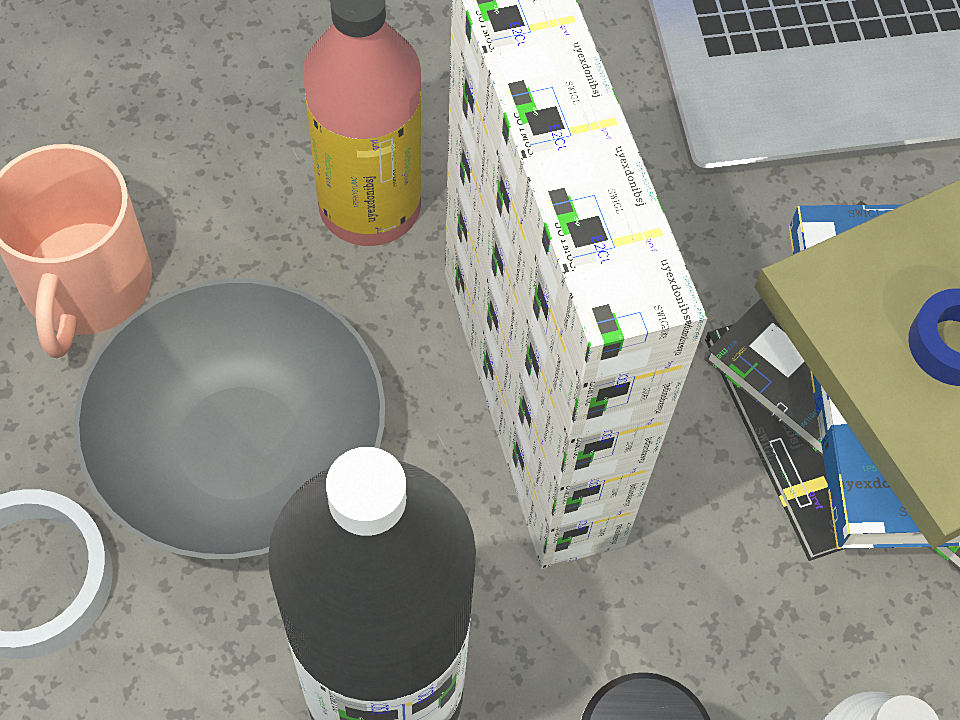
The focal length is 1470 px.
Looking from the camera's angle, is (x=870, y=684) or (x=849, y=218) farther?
(x=849, y=218)

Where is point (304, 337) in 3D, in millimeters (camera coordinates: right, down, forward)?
(-108, -14, 903)

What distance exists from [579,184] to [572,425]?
4.47 inches

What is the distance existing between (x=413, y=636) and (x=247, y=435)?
32.0 centimetres

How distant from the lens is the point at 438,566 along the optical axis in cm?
59.6

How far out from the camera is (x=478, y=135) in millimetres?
734

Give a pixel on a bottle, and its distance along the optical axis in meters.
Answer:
(365, 125), 0.844 meters

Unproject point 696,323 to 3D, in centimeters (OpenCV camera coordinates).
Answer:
(9.2, -1.5, 62.2)

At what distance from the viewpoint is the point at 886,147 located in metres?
1.002

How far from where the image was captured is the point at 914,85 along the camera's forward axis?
3.356 feet

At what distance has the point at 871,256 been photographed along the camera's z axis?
884mm

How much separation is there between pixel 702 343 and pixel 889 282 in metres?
0.125

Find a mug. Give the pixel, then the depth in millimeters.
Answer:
(64, 222), 950 millimeters

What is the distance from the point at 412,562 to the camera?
0.583 metres

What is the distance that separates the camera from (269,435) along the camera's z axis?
89.5 centimetres

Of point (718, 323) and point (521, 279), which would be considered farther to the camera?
point (718, 323)

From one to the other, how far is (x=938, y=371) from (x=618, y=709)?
28.6 cm

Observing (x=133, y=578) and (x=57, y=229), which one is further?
(x=57, y=229)

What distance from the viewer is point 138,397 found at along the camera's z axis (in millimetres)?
889
